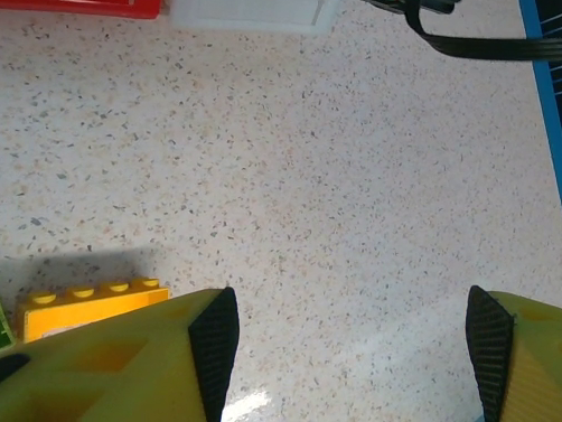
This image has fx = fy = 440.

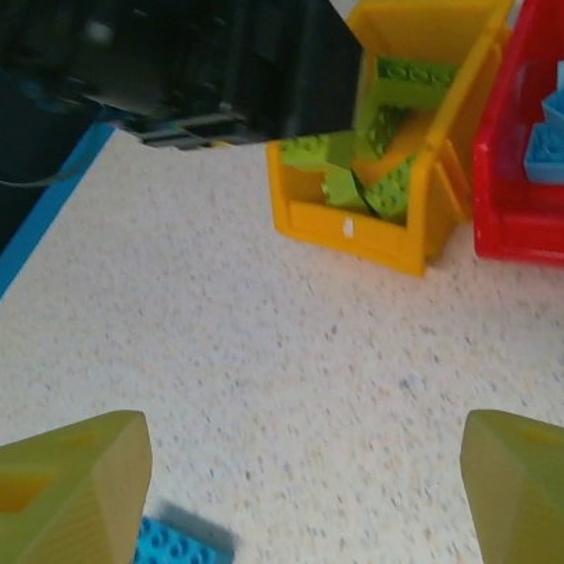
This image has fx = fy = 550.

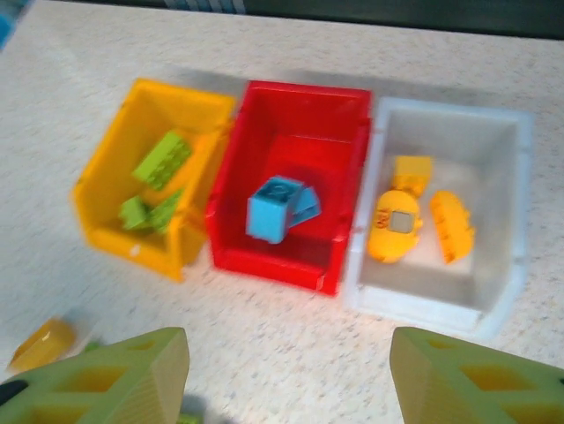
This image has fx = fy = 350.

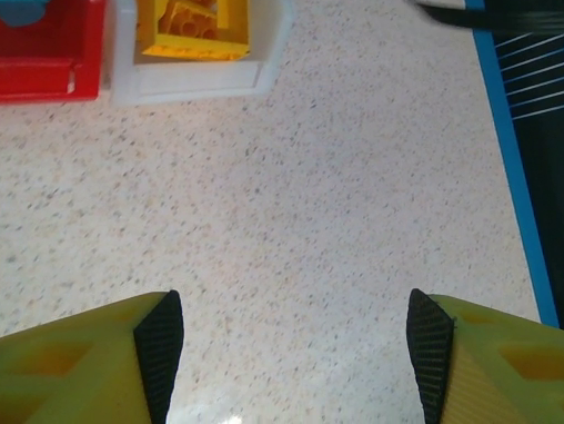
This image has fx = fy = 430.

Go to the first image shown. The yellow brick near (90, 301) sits 174 millimetres from the gripper's fingertips.
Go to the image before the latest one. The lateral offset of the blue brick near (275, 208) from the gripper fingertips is 9 millimetres to the left.
